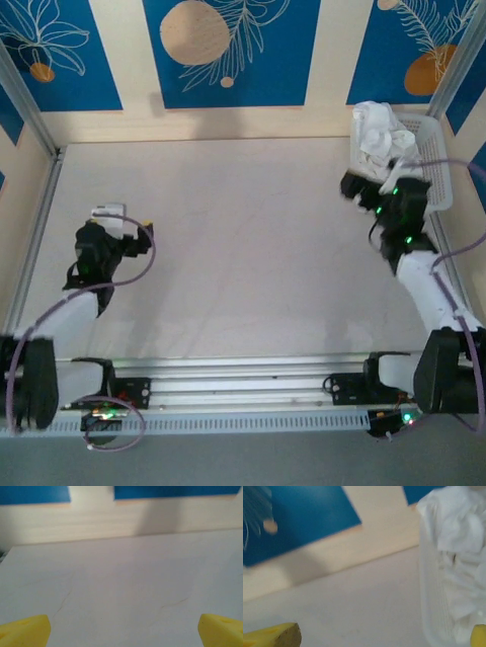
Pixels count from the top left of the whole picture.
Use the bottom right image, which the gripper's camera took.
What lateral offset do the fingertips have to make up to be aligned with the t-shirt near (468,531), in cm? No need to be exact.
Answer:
Right: 16 cm
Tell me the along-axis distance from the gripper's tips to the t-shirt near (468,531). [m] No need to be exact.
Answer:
0.25 m
